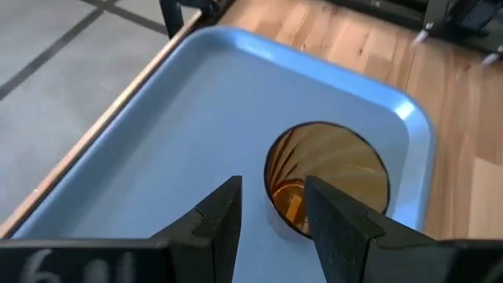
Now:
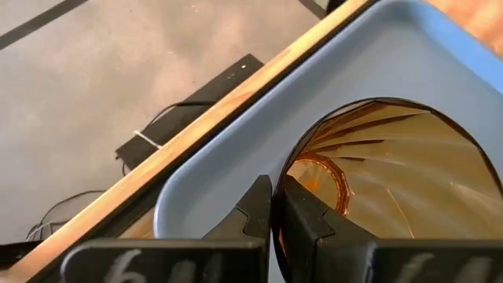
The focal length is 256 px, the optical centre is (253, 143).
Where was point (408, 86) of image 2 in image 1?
[234, 104]
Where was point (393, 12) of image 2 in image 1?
[204, 45]
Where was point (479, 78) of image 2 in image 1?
[297, 76]
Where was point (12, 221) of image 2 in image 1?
out of view
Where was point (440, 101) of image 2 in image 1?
[267, 107]
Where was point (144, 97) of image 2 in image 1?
hidden
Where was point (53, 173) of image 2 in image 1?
out of view
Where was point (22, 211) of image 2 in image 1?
out of view
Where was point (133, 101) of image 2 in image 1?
hidden
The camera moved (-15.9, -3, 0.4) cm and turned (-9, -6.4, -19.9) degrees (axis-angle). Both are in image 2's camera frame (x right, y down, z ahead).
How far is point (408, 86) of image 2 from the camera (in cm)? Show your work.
Same point in image 1: (234, 104)
Lens distortion: small
Without the rotation = (234, 104) rotated by (9, 6.4, 19.9) degrees = (284, 63)
Parallax in x = 284 − 408 = -124 px
Pixels from centre = 284 − 253 = 31 px
Depth = (focal length × move right − pixels from centre × move ahead) / parallax = (256 × (-15.9) − 31 × 0.4) / (-124) = (-4070.4 − 12.4) / (-124) = -4082.8 / (-124) = 32.9 cm
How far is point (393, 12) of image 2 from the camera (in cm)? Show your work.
Same point in image 1: (204, 45)
Lens distortion: small
Without the rotation = (204, 45) rotated by (9, 6.4, 19.9) degrees = (276, -10)
Parallax in x = 276 − 393 = -117 px
Pixels from centre = 276 − 253 = 23 px
Depth = (focal length × move right − pixels from centre × move ahead) / parallax = (256 × (-15.9) − 23 × 0.4) / (-117) = (-4070.4 − 9.2) / (-117) = -4079.6 / (-117) = 34.9 cm
